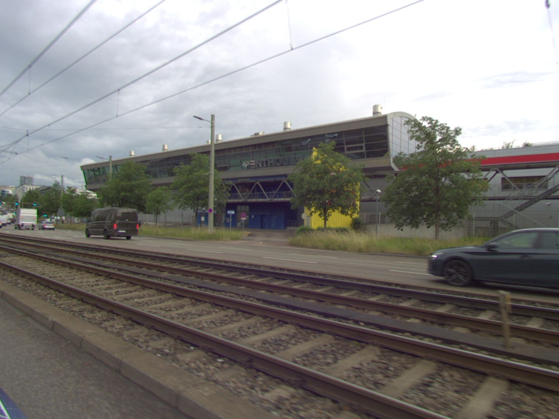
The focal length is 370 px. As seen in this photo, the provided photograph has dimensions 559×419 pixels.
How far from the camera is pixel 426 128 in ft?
73.6

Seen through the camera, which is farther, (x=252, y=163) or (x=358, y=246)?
(x=252, y=163)

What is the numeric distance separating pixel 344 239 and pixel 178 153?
59193 mm

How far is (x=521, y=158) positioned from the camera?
42.1 meters

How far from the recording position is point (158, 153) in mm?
79533

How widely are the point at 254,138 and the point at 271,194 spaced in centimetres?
955

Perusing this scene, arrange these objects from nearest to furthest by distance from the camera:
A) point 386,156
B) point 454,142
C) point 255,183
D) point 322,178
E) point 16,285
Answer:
point 16,285, point 454,142, point 322,178, point 386,156, point 255,183

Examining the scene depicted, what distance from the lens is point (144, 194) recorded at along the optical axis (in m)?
50.9

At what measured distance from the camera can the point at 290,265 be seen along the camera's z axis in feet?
40.5

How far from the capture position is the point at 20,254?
50.8ft

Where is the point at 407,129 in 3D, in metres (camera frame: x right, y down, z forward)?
(8.37, -5.07, 23.93)

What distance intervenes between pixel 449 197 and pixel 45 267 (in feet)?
64.1

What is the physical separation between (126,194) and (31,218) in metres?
18.6

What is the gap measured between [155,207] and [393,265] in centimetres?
3870

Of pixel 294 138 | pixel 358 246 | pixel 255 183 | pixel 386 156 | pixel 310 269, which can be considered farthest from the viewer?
pixel 255 183

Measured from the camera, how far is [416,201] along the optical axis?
874 inches

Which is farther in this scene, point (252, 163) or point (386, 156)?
point (252, 163)

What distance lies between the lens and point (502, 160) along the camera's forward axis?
43.3 m

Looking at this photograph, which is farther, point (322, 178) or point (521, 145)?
point (521, 145)

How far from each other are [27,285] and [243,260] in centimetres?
713

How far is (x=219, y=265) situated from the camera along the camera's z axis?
37.6 feet

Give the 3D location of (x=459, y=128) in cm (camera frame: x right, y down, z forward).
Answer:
(1102, -480, 2230)

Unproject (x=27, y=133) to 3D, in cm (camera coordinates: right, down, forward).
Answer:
(-1680, -495, 2494)
